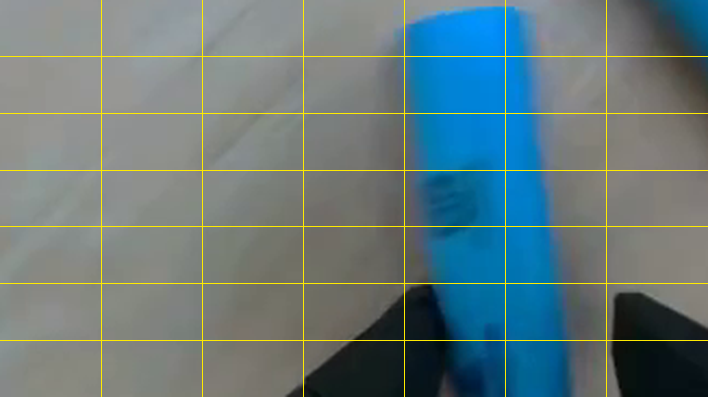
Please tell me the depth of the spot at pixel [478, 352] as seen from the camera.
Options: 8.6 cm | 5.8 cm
8.6 cm
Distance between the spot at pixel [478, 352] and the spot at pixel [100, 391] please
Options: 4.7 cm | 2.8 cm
4.7 cm
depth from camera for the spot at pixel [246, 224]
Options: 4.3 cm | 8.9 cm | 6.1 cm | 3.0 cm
8.9 cm
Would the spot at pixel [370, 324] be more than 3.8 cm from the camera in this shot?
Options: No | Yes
Yes
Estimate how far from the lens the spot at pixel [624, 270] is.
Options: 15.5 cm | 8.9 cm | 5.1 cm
8.9 cm
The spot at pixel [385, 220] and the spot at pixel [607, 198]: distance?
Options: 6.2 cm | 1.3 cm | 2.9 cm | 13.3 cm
2.9 cm
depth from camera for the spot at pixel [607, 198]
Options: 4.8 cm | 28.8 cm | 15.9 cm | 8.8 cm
8.8 cm
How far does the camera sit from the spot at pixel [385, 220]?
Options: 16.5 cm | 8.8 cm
8.8 cm
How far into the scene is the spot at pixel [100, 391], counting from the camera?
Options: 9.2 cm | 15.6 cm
9.2 cm
